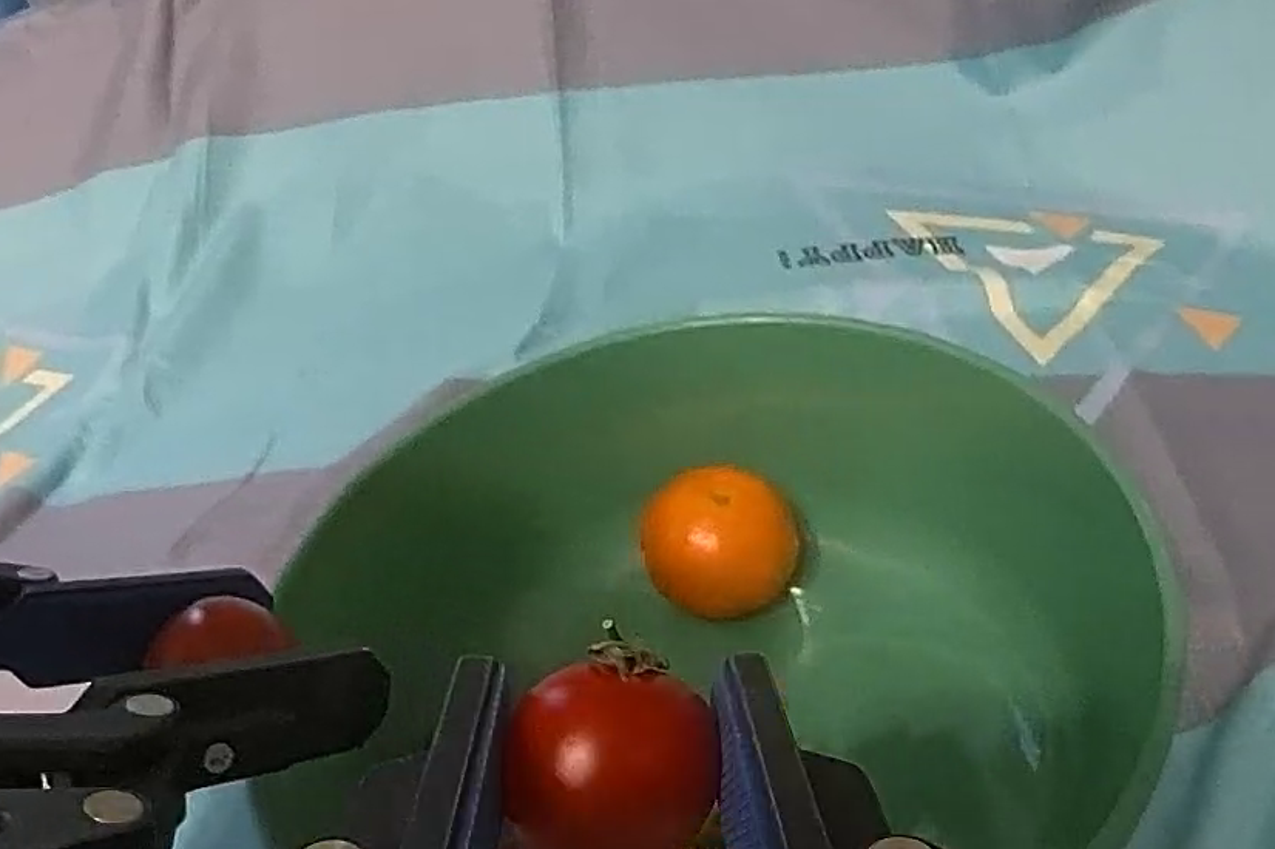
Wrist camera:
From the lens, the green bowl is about 10 inches away.
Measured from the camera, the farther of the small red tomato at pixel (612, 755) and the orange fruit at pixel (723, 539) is the orange fruit.
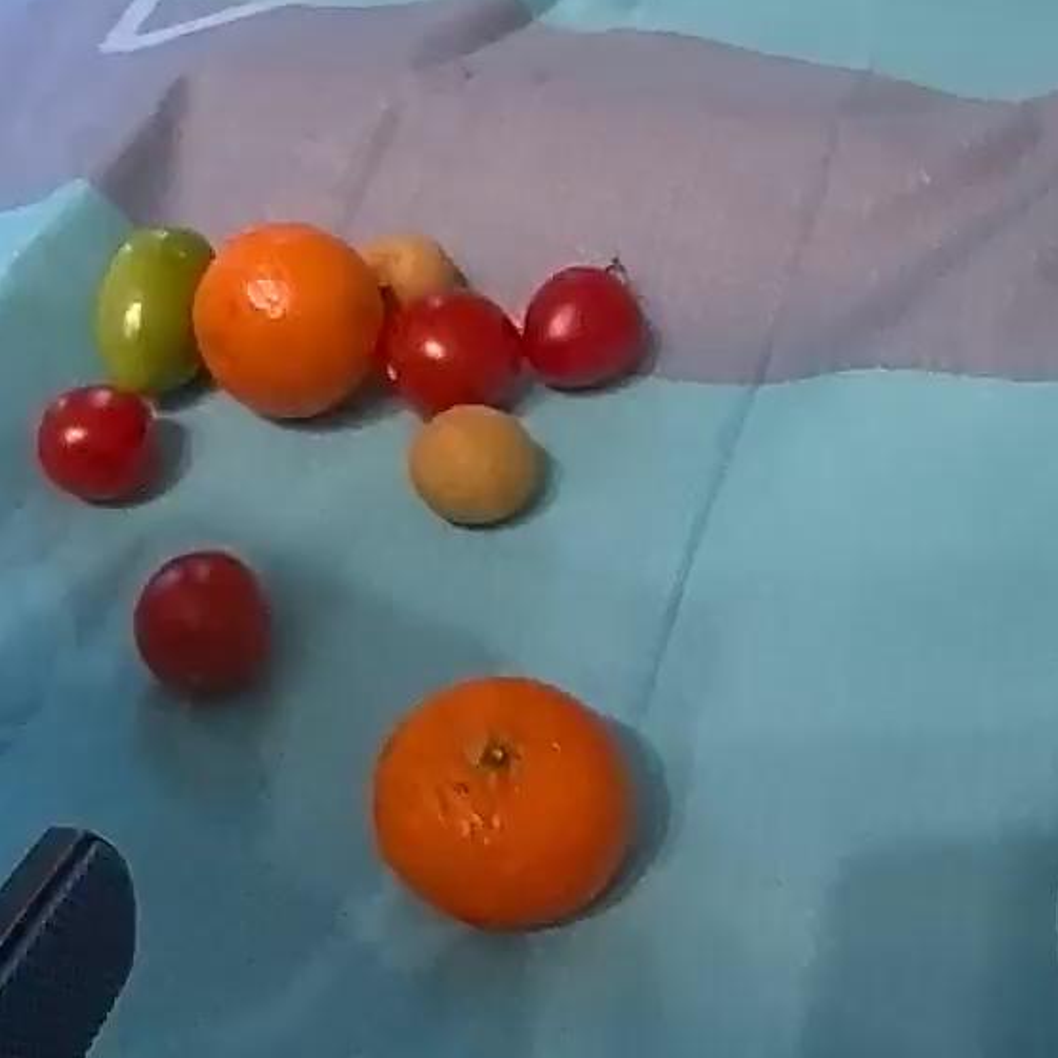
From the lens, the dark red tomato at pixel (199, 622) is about 8 inches away.
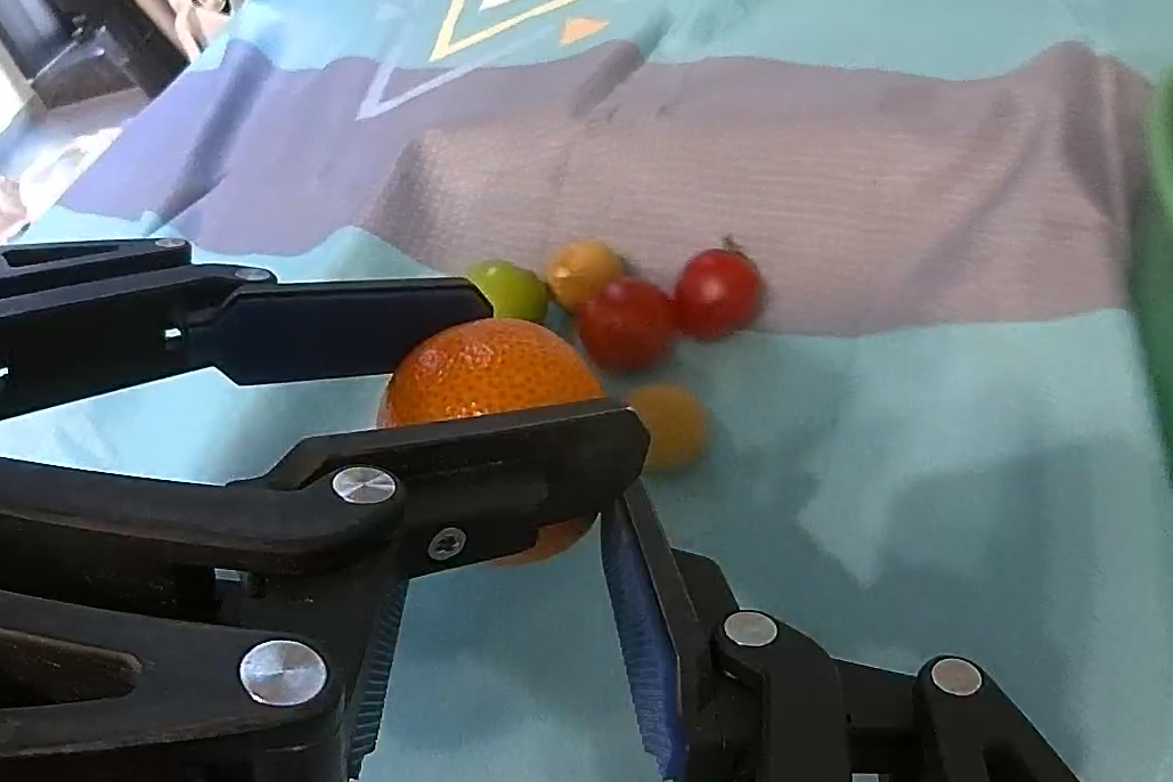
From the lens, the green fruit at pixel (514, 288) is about 9 inches away.
